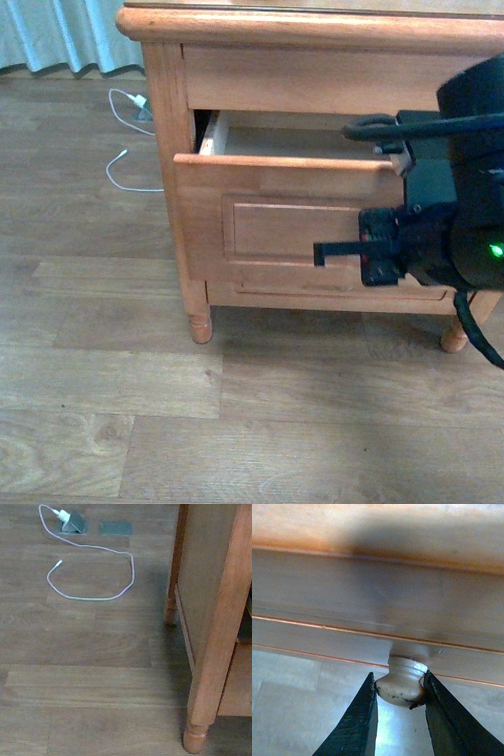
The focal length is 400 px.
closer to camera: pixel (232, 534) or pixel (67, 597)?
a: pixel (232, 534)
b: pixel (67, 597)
a
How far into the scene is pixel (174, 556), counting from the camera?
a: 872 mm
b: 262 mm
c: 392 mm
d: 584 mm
a
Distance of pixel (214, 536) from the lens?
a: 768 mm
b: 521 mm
b
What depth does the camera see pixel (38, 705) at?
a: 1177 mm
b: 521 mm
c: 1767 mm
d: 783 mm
d
